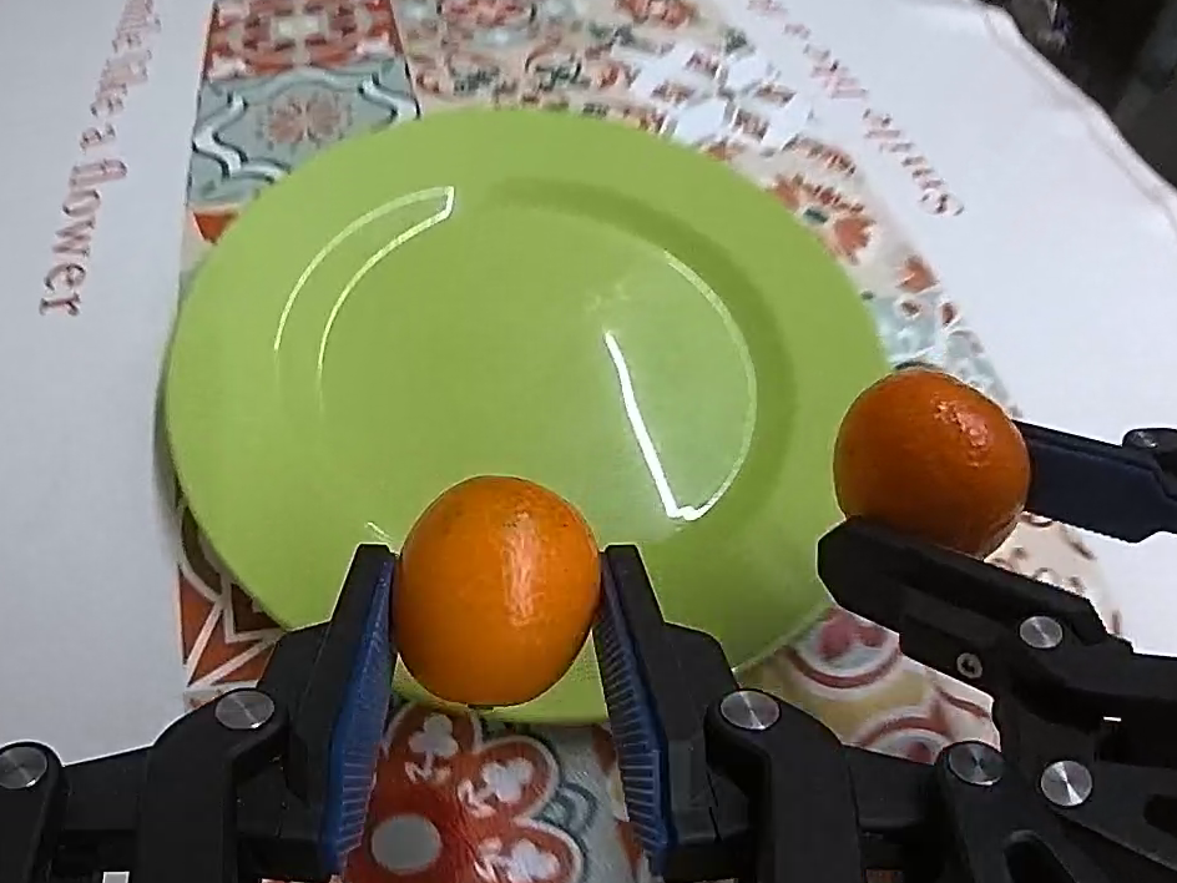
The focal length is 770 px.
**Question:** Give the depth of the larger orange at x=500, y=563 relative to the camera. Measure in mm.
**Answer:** The larger orange at x=500, y=563 sits about 98mm away.

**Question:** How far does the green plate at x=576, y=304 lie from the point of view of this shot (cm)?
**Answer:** Depth: 24.8cm.

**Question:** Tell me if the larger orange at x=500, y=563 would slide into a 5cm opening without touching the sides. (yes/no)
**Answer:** yes

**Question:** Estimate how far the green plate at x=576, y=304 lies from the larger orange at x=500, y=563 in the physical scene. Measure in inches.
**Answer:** About 6.3in apart.

